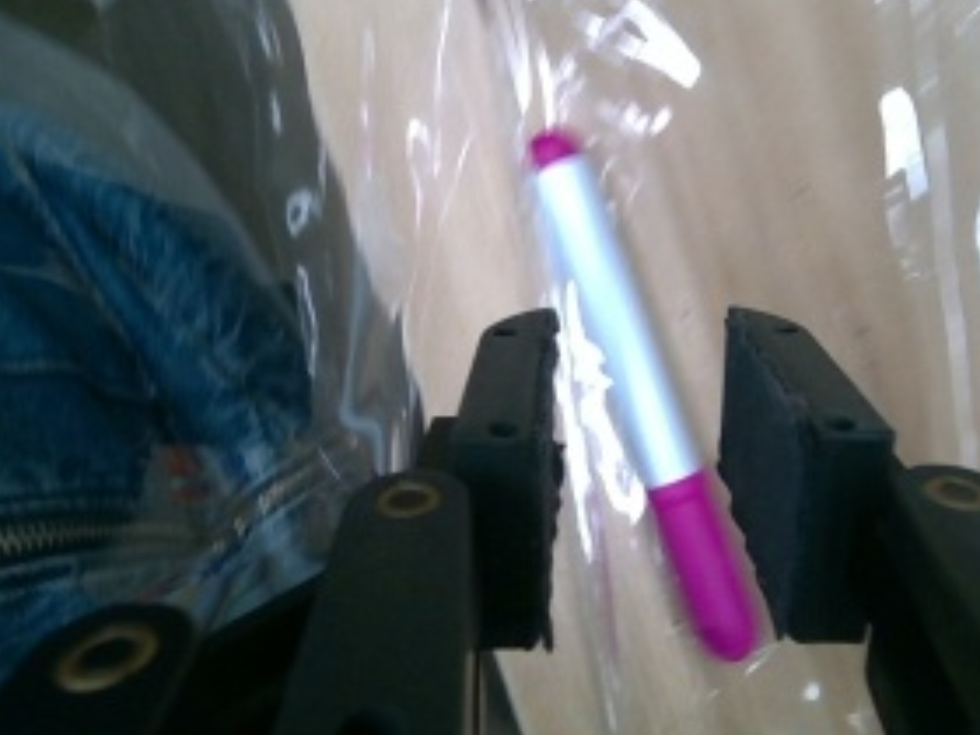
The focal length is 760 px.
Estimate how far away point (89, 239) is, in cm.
27.0
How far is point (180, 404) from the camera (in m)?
0.251
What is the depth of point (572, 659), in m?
0.204
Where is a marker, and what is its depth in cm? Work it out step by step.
Location: (673, 470)
Edges: (546, 136), (743, 656)
Apparent size = sqrt((743 - 546)**2 + (656 - 136)**2) = 556 px
True size ~ 13.8 cm
Distance = focal length * true size / apparent size = 760 * 13.8 / 556 = 18.9 cm
